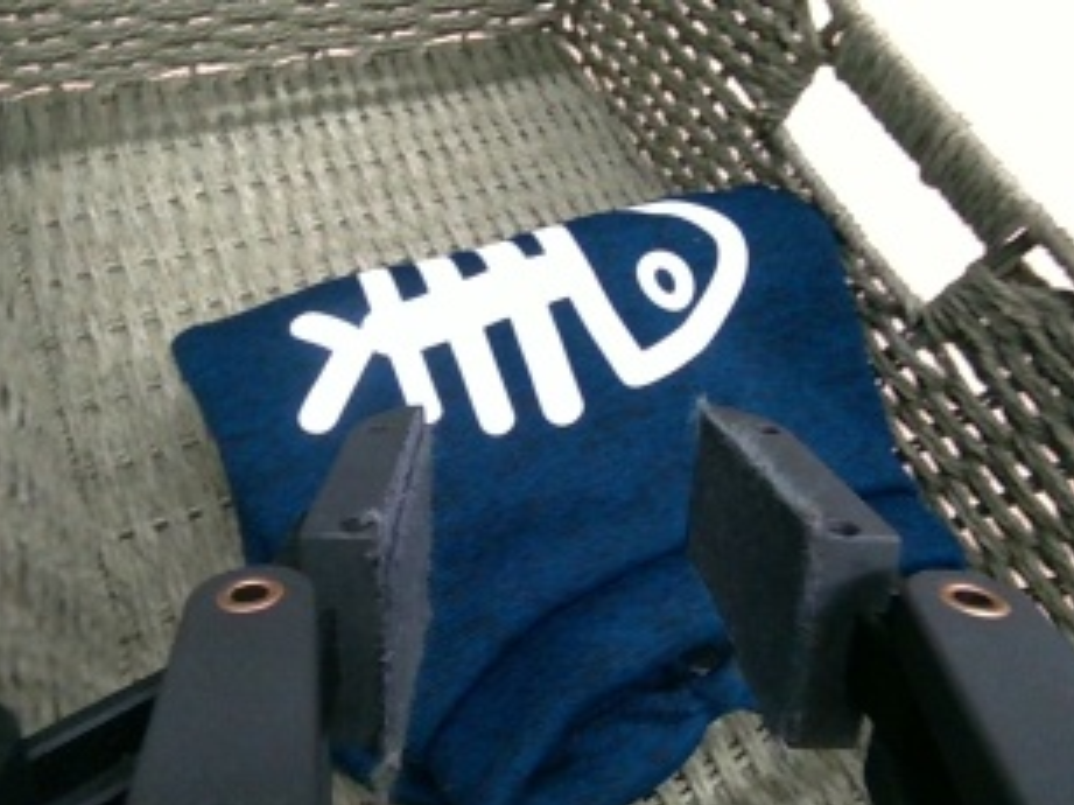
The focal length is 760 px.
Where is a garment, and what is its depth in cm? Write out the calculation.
Pixel: (561, 337)
Edge pixels: (483, 251), (685, 758)
Size in pixels = sqrt((685 - 483)^2 + (758 - 251)^2) = 546 px
Actual size: about 15.3 cm
Depth = focal length * actual size / size in pixels = 760 * 15.3 / 546 = 21.3 cm
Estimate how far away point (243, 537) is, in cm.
19.5
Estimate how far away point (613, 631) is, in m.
0.188
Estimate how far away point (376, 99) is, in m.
0.334
